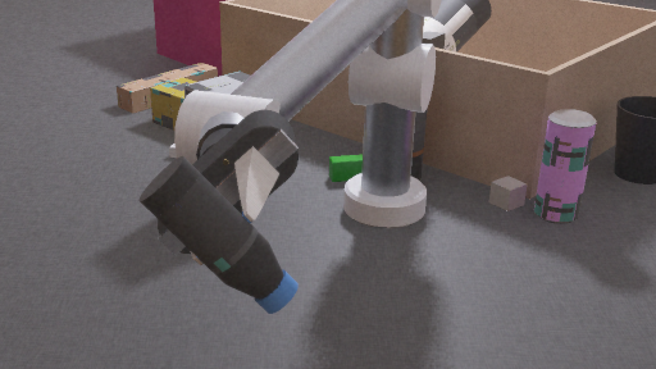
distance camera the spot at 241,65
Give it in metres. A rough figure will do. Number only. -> 1.4
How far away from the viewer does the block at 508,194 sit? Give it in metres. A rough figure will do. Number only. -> 1.1
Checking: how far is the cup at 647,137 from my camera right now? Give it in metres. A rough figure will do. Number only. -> 1.1
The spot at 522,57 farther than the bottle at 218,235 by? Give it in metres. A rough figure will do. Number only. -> 1.0
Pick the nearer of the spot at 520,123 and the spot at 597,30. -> spot at 520,123
